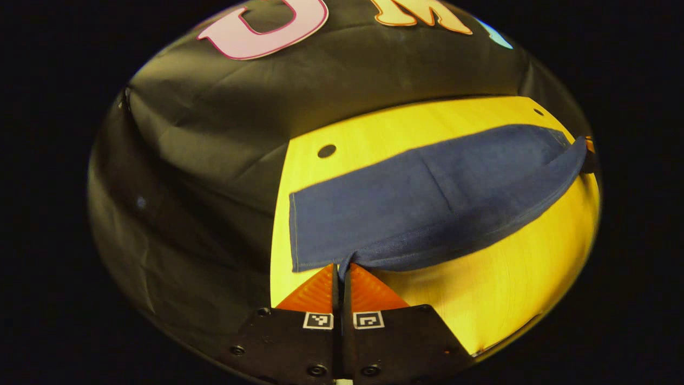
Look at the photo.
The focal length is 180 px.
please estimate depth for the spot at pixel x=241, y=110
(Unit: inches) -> about 17.2 in
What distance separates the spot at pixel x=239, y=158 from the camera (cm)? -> about 58.3 cm
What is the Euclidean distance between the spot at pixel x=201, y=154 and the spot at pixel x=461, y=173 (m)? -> about 0.835 m
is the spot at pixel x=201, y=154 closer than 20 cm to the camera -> no
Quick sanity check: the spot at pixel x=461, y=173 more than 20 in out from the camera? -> no
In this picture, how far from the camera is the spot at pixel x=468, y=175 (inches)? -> about 10.7 in
